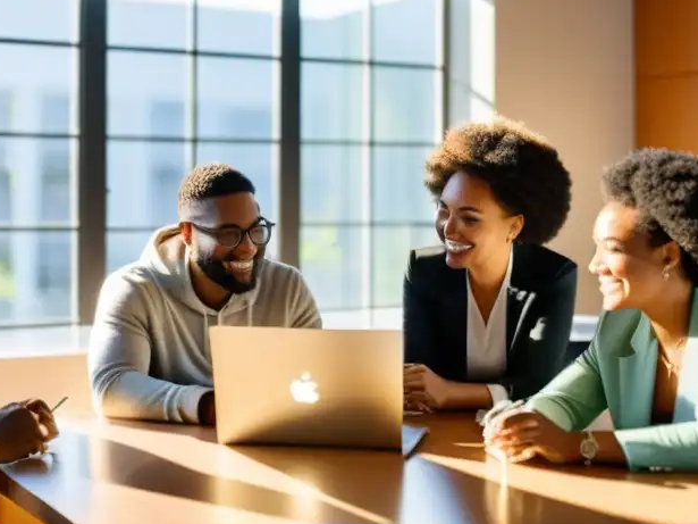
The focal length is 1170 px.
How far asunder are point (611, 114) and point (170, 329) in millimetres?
3448

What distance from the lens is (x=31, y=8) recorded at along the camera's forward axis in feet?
14.7

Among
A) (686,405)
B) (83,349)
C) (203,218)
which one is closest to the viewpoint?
(686,405)

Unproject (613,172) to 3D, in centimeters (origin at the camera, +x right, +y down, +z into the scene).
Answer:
(50, -17, 225)

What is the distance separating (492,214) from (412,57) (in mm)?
2654

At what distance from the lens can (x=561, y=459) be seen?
82.2 inches

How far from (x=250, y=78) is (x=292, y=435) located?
2.97m

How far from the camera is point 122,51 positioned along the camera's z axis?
15.3 ft

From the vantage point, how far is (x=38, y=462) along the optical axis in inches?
83.2

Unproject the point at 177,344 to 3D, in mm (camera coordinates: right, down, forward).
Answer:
(-418, 202, 2834)

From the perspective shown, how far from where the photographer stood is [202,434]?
7.84 feet

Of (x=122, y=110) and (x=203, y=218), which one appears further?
(x=122, y=110)

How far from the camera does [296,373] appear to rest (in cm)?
217

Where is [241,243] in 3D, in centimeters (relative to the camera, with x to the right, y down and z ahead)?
(-26, -4, 278)

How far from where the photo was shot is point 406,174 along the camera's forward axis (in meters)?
5.46

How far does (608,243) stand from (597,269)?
54 millimetres

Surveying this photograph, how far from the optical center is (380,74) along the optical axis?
17.5ft

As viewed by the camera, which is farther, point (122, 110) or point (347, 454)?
point (122, 110)

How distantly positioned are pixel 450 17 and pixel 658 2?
1.01m

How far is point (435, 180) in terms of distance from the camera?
3.11 meters

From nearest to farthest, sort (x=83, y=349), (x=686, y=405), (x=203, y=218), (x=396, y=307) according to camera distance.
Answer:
1. (x=686, y=405)
2. (x=203, y=218)
3. (x=83, y=349)
4. (x=396, y=307)

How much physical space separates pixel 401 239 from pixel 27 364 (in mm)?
1957
